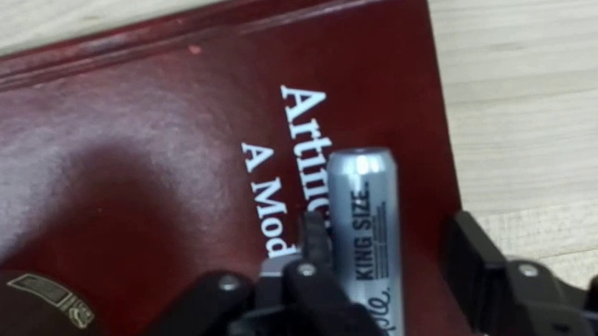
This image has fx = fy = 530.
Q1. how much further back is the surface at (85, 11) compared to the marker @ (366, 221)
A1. 47 millimeters

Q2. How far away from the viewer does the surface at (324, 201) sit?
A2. 171 millimeters

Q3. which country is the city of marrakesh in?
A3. morocco

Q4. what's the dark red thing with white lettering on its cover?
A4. a book

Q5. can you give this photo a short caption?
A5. gripper reaching over a book

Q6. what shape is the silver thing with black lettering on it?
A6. a long cylinder

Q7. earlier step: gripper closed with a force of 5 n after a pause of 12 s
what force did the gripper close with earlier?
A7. it closed with a force of 5 n.

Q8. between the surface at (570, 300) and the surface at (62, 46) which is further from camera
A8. the surface at (62, 46)

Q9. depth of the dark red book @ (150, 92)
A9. 165 millimeters

